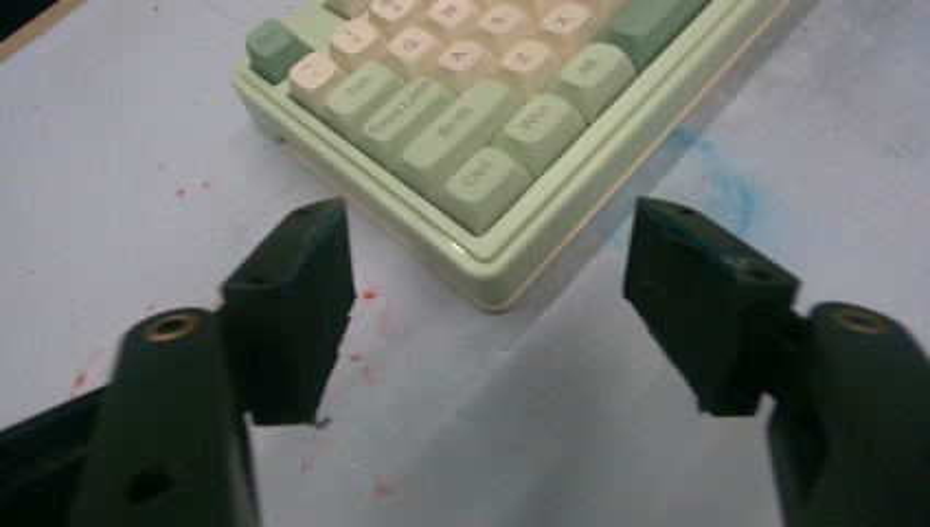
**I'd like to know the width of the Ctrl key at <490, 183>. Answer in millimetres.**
22 mm

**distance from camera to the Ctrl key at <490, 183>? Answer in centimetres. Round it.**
13 cm

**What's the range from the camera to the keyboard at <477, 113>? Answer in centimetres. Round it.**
14 cm

